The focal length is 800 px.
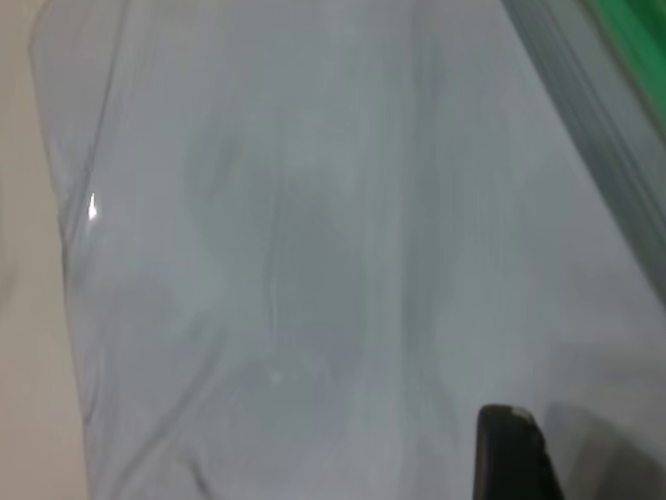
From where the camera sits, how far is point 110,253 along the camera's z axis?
292 mm

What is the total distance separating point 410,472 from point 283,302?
0.198 ft

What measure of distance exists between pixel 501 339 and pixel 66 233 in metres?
0.206

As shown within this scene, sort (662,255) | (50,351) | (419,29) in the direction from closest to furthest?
(662,255), (419,29), (50,351)

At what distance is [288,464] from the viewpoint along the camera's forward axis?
0.698 ft

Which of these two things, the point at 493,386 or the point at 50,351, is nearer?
the point at 493,386

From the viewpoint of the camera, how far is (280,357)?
219 millimetres

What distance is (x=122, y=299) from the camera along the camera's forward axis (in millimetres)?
283

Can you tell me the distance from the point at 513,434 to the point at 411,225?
0.085 meters

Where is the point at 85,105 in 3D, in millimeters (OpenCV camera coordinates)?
(-97, -57, 318)

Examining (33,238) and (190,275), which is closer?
(190,275)

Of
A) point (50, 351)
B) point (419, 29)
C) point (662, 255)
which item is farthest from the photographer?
point (50, 351)

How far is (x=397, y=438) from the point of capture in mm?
187

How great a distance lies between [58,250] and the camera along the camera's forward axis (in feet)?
1.055

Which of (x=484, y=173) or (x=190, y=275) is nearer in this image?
(x=484, y=173)

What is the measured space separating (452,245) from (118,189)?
0.155m

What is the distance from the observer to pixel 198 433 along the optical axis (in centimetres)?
24.3

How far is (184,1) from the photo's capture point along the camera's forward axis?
0.894 feet

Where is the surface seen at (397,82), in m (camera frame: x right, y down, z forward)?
(0.016, -0.041, 0.197)

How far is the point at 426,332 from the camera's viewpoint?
18.4 centimetres

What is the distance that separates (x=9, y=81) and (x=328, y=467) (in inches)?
10.36

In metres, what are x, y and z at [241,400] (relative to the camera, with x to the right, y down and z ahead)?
(-0.026, 0.043, 0.229)

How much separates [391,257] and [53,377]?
0.178m
